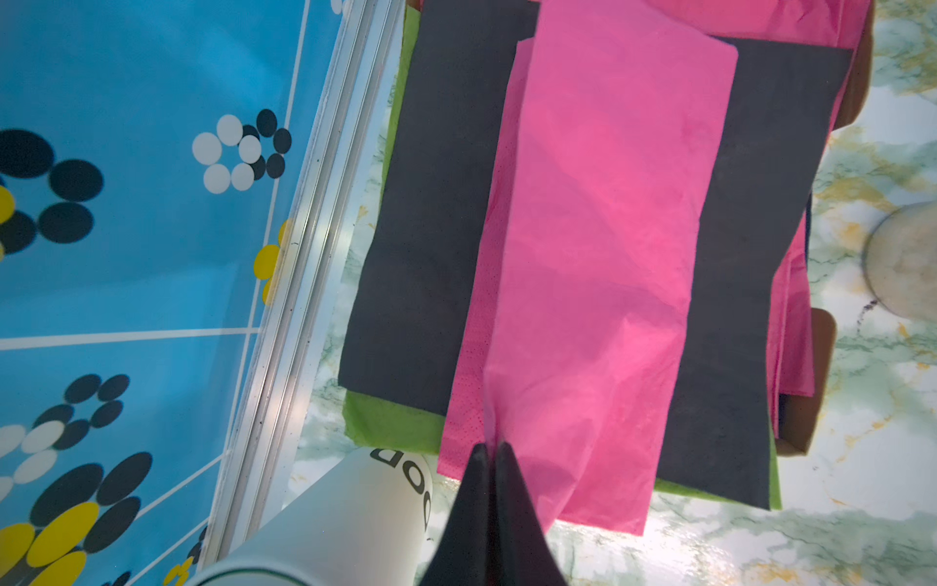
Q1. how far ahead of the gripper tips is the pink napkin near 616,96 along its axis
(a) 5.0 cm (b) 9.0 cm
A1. (b)

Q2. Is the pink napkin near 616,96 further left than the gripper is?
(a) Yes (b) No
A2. (b)

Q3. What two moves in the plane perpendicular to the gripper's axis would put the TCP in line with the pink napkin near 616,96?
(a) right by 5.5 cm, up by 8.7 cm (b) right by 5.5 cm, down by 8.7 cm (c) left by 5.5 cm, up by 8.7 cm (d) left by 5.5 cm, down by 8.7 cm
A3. (a)

